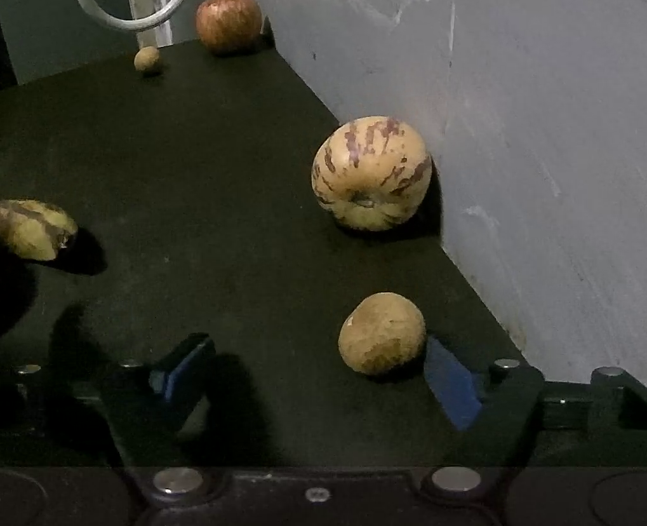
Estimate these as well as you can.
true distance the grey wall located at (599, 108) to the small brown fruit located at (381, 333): 3.8 inches.
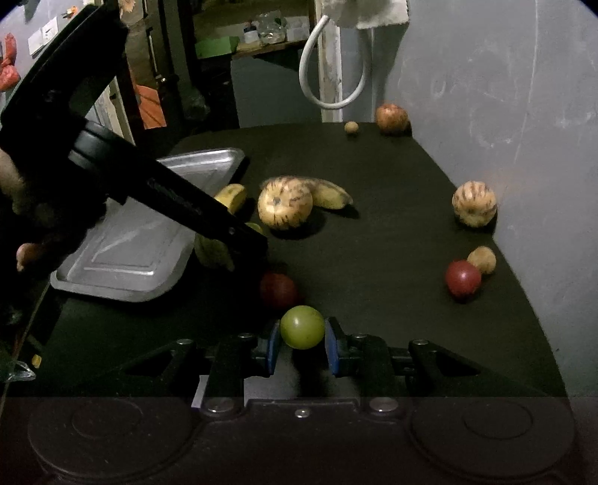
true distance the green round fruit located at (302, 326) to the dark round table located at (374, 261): 5.3 inches.
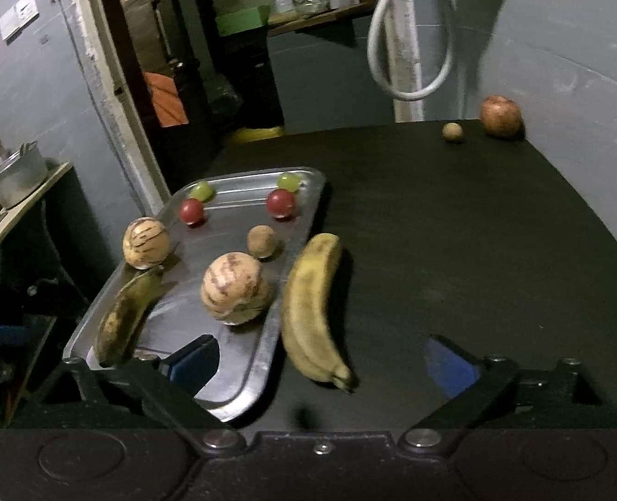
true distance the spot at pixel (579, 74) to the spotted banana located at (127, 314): 20.7 inches.
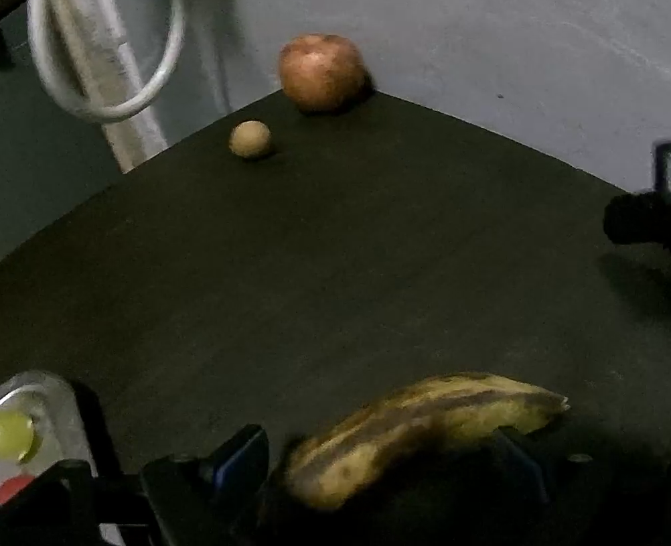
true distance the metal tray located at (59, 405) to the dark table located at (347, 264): 6.3 inches.
